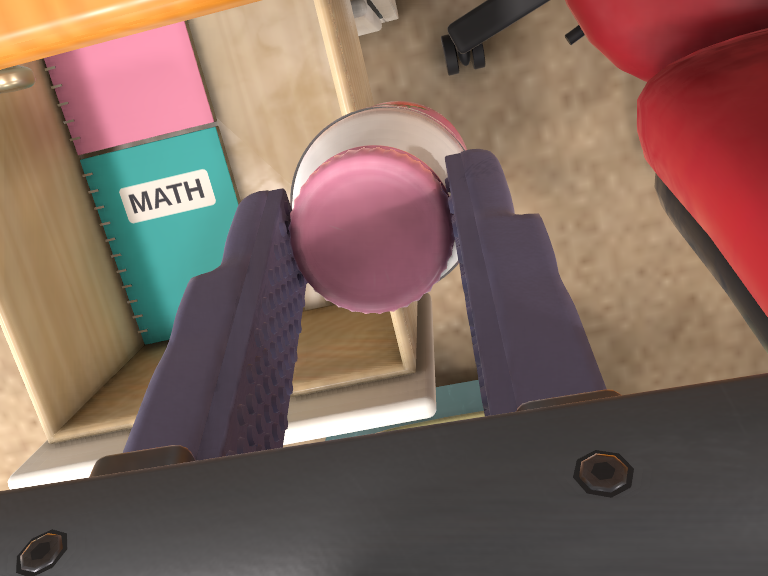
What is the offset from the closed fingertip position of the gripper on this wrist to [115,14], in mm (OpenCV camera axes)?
(-92, -80, 97)

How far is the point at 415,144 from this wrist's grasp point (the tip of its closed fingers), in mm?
18

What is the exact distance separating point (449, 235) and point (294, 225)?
3.0 cm

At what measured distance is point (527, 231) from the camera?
0.113 meters

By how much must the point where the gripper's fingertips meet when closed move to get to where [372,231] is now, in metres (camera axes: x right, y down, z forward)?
(0.000, 0.005, -0.014)

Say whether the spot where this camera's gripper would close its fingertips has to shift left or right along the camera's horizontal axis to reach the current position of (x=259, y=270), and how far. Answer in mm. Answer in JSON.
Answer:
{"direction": "left", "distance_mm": 19}

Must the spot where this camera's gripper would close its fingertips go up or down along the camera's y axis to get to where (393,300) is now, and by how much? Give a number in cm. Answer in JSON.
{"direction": "down", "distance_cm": 1.9}

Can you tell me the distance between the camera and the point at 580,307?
1061mm

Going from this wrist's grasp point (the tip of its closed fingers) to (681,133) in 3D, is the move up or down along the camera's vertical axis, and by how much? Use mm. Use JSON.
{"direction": "up", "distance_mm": 60}

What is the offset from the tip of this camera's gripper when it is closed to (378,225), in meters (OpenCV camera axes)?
(0.001, 0.004, -0.015)

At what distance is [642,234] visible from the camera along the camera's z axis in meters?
1.024

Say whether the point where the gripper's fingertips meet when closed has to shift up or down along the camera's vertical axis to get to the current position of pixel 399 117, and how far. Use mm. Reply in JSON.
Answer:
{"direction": "up", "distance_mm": 23}

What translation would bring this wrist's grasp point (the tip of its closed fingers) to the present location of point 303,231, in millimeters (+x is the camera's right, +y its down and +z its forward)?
(-14, 5, -13)

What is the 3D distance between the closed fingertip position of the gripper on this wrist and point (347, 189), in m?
0.017

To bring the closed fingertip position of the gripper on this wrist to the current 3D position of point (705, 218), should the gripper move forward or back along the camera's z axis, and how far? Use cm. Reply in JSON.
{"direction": "forward", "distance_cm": 18.0}

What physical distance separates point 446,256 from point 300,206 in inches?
1.18

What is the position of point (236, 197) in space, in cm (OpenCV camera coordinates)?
(-13.9, -8.5, 66.5)

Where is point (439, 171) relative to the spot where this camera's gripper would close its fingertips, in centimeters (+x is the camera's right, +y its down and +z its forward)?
(1.4, -0.9, 0.4)

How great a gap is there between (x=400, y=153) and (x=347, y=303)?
0.032 metres

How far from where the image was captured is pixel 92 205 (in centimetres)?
67.8
